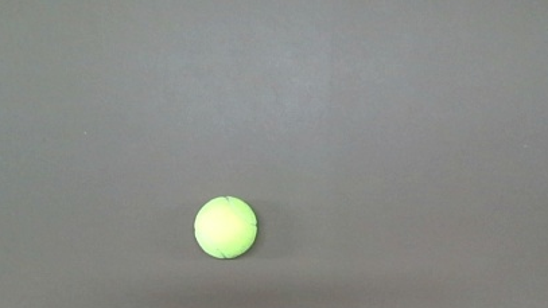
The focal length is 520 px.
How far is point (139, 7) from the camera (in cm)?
56.2
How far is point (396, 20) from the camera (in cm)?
57.0
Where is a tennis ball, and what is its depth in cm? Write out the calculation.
Position in the image: (225, 222)
Endpoints: (194, 227), (256, 227)
Apparent size = 256 - 194 = 62 px
Real size ≈ 6.5 cm
Distance from the camera = focal length · real size / apparent size = 520 · 6.5 / 62 = 54.5 cm
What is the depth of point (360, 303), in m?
0.603
